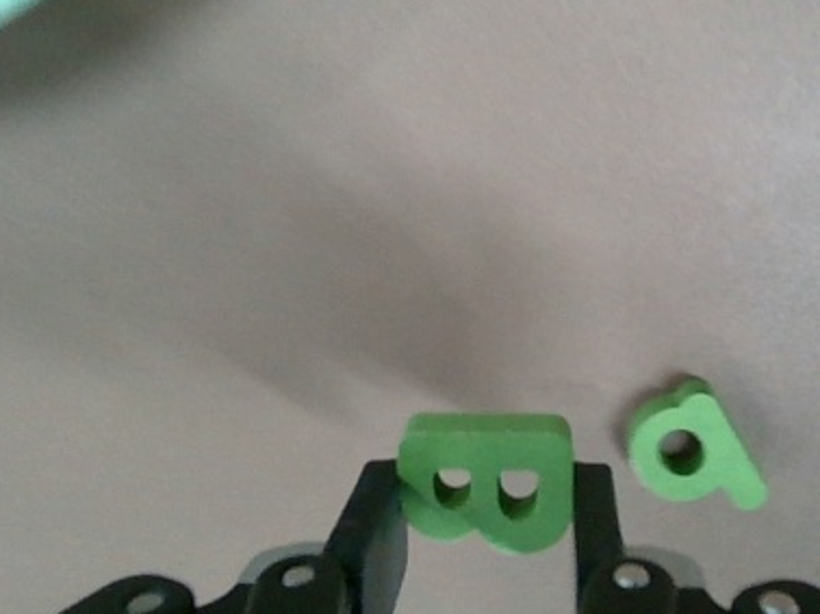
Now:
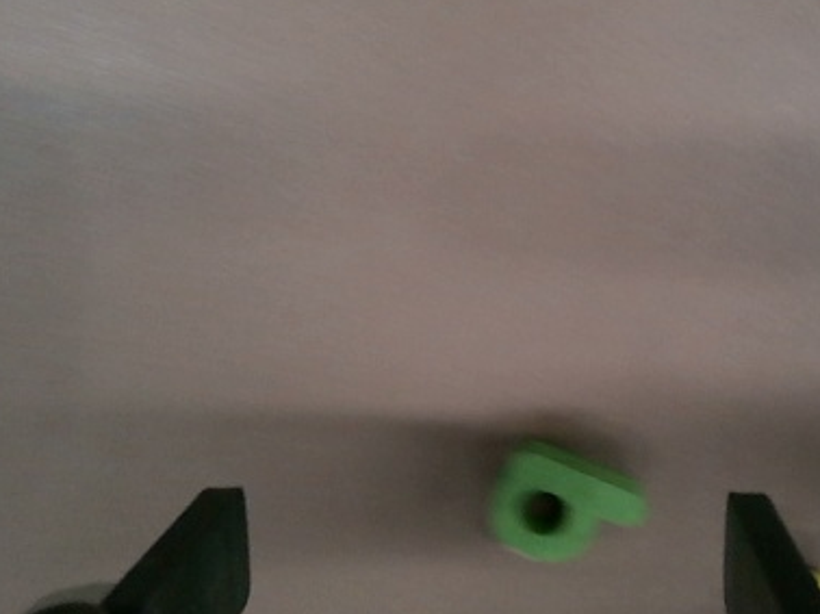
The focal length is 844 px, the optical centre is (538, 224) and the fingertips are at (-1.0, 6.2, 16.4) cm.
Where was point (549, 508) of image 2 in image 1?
[682, 449]
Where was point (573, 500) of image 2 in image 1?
[718, 453]
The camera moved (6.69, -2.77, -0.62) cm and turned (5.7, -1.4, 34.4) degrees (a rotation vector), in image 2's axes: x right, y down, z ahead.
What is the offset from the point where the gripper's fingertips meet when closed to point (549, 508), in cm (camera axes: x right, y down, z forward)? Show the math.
In image 1: (682, 449)
Lens distortion: small
With the camera's turn undone = (682, 449) rotated by (-5.7, 1.4, -34.4) degrees = (836, 406)
Shift in x = 836 − 549 = 287 px
Pixels from centre = 836 − 538 = 298 px
Depth = (focal length × move right − pixels from centre × move ahead) / shift = (844 × 6.69 − 298 × (-0.62)) / 287 = (5646.36 − (-184.76)) / 287 = 5831.12 / 287 = 20.3 cm
Right of the camera = (x − centre x) × depth / focal length = (549 − 538) × 20.3 / 844 = 0.3 cm
Down from the camera = (y − centre y) × depth / focal length = (508 − 224) × 20.3 / 844 = 6.8 cm
From the fingertips = (right, down, depth) − fingertips = (0.3, 6.8, 20.3) − (-1.0, 6.2, 16.4) = (1.3, 0.6, 3.9) cm
Between the fingers? no
